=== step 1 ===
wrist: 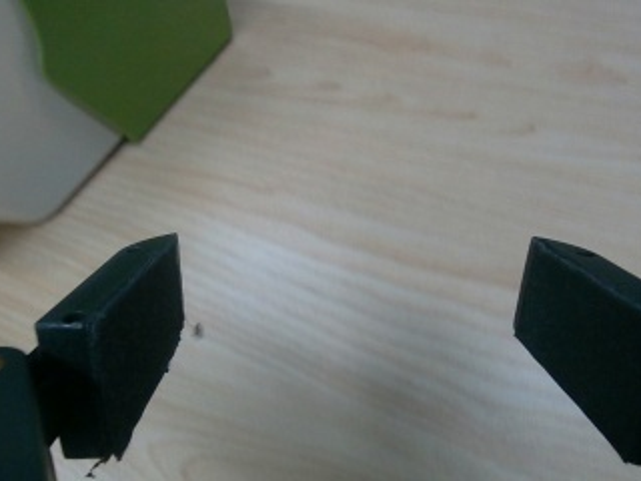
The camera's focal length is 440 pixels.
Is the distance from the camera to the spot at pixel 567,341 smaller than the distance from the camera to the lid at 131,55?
Yes

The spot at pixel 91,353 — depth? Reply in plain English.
About 6.2 cm.

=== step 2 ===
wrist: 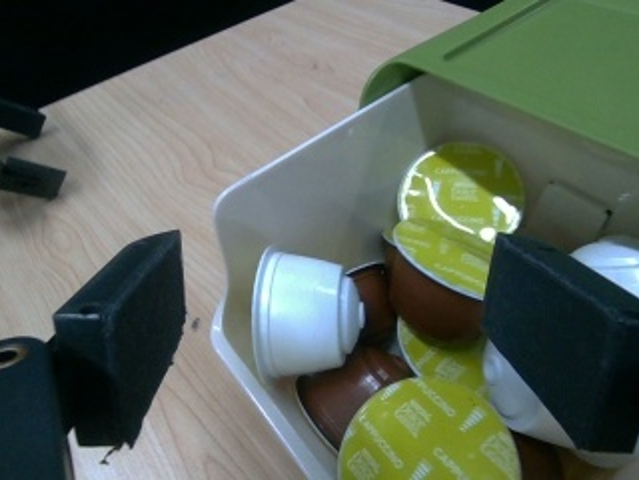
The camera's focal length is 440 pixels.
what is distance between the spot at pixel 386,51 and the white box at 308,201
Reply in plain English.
Somewhere around 32.7 cm.

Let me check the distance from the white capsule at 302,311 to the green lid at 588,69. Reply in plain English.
Roughly 13.6 cm.

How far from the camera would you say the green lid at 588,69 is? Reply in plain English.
16.3 cm, roughly.

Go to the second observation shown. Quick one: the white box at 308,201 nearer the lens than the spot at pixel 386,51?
Yes

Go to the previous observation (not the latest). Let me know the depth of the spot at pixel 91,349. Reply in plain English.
It's roughly 6.1 cm from the lens.

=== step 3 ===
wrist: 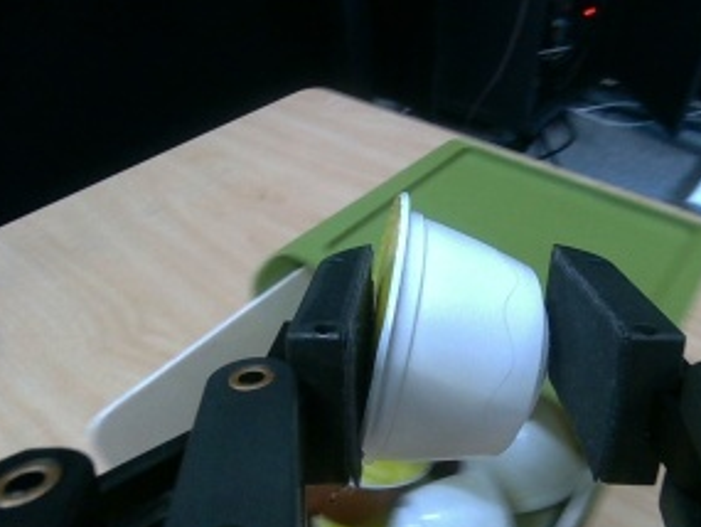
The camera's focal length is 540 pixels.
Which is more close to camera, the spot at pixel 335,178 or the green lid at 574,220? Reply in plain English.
the green lid at 574,220

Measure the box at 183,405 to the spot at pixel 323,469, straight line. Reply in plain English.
Around 13.9 cm, point to point.

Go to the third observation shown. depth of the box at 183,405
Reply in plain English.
It's about 20.4 cm away.

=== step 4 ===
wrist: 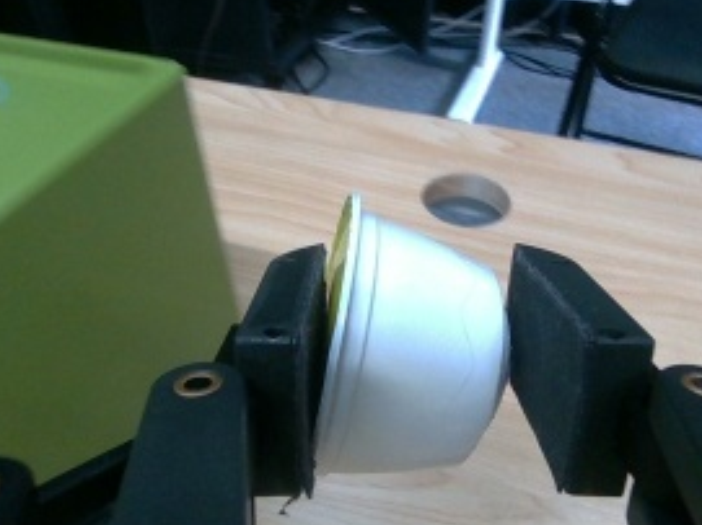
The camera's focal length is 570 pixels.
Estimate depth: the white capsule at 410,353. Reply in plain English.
The white capsule at 410,353 sits about 8.6 cm away.

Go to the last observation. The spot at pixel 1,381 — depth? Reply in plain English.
Its depth is about 12.3 cm.

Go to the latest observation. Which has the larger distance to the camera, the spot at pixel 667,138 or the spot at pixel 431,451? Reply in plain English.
I think the spot at pixel 667,138.

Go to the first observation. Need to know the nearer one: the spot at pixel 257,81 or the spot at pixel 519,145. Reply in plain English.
The spot at pixel 519,145 is closest.

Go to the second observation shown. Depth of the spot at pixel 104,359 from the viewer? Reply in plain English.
It's about 6.3 cm away.

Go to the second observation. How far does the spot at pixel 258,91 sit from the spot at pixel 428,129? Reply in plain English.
Somewhere around 24.3 cm.

